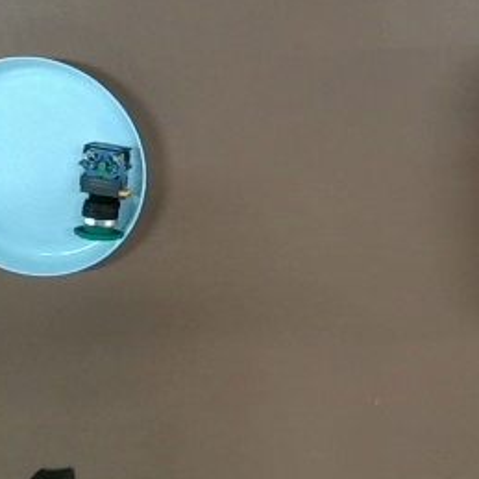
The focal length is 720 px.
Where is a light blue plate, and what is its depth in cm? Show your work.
Position in the image: (10, 128)
Edges: (34, 58), (34, 274)
Apparent size = 274 - 58 = 216 px
Actual size ~ 18.4 cm
Distance from the camera = focal length * actual size / apparent size = 720 * 18.4 / 216 = 61.3 cm
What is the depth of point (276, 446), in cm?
67.3
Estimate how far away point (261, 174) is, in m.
0.616
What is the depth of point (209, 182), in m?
0.617
